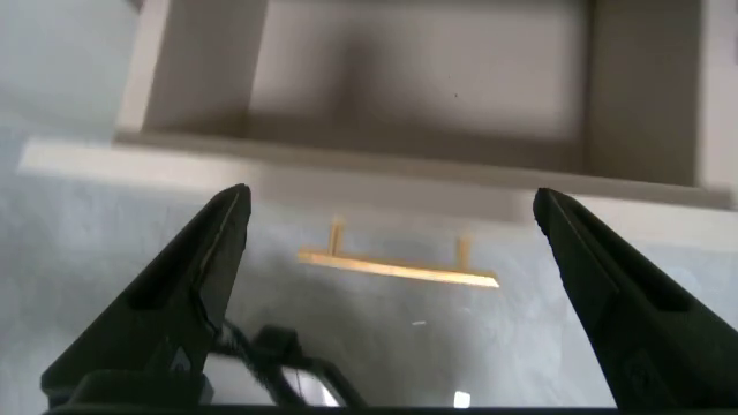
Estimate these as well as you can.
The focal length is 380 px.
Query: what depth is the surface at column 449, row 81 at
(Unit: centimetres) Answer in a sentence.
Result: The z-distance from the camera to the surface at column 449, row 81 is 36.7 centimetres.
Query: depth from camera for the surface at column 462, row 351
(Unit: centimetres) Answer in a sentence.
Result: The z-distance from the camera to the surface at column 462, row 351 is 69.0 centimetres.
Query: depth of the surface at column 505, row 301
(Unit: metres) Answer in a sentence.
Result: The surface at column 505, row 301 lies at roughly 0.690 metres from the camera.
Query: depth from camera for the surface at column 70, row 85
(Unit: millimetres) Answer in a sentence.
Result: The surface at column 70, row 85 sits 402 millimetres from the camera.
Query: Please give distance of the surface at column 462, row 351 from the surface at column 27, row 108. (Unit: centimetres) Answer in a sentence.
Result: Taking depth into account, the surface at column 462, row 351 and the surface at column 27, row 108 are 77.8 centimetres apart.
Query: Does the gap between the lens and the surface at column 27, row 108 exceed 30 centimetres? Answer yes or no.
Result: Yes
